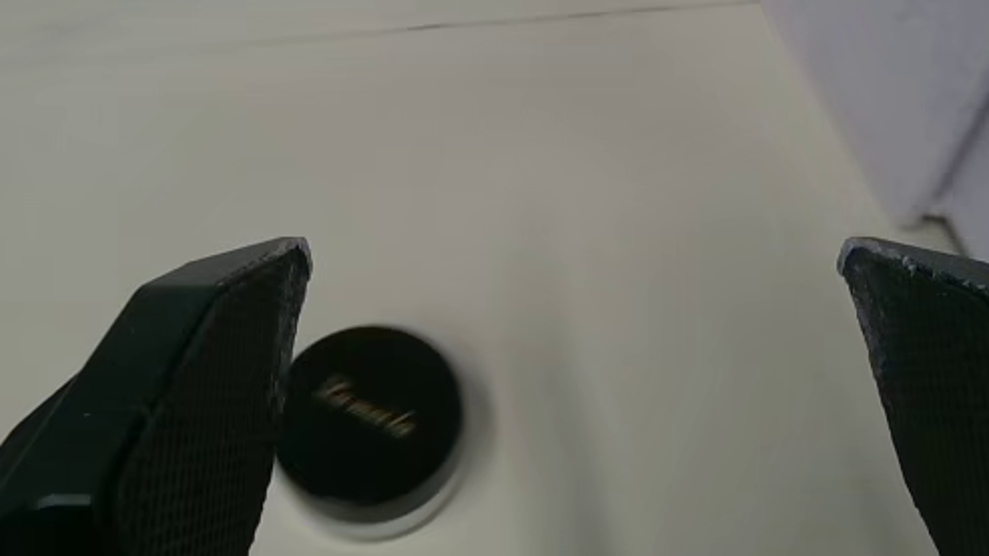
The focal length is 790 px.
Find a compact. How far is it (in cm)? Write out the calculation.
Location: (372, 434)
Endpoints: (355, 537), (387, 328)
Size in the image = sqrt((387 - 355)^2 + (537 - 328)^2) = 211 px
Real size ≈ 5.7 cm
Depth = focal length * real size / size in the image = 790 * 5.7 / 211 = 21.3 cm
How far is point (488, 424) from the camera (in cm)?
23.6
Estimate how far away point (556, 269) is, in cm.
27.5
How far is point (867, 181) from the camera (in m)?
0.30
